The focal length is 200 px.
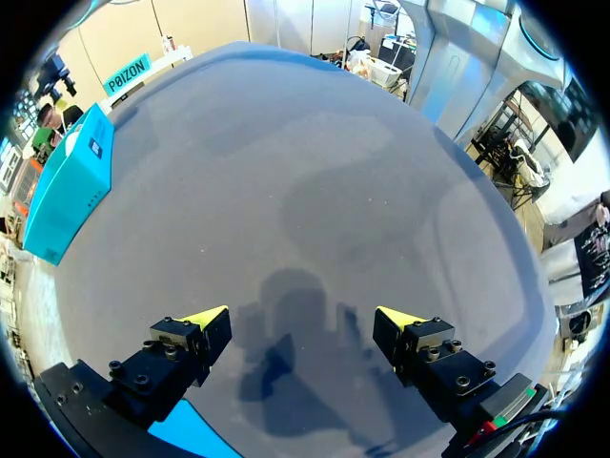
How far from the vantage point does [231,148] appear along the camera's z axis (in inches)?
11.31

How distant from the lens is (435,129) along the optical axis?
32.2 centimetres

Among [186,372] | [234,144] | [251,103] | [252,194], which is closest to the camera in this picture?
[186,372]

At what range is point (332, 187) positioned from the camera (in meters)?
0.258

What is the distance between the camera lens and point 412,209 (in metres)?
0.247

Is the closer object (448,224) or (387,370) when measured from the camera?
(387,370)

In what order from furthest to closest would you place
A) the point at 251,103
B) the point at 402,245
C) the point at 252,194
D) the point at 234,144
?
the point at 251,103 → the point at 234,144 → the point at 252,194 → the point at 402,245

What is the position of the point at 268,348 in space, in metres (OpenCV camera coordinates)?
(-0.037, 0.121, 0.186)

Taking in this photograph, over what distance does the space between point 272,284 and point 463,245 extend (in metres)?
0.272

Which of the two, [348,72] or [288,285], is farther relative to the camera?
[348,72]

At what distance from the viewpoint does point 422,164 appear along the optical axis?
279mm

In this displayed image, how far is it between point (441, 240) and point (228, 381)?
32.0 cm

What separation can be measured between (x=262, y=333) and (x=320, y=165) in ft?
0.743

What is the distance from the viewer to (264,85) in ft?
1.206

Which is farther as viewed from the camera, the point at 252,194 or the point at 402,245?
the point at 252,194

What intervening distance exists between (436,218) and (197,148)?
1.295 ft

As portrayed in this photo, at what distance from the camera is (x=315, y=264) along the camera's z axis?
220 mm

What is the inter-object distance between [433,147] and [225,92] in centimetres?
46.8

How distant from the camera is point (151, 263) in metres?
0.217

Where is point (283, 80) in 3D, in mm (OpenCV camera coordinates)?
(-47, -362, 375)

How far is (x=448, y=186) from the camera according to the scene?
0.869 feet

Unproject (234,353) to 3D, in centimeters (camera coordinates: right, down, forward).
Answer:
(-7.4, 13.0, 18.2)

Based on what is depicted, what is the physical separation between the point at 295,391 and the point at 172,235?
24.7 cm
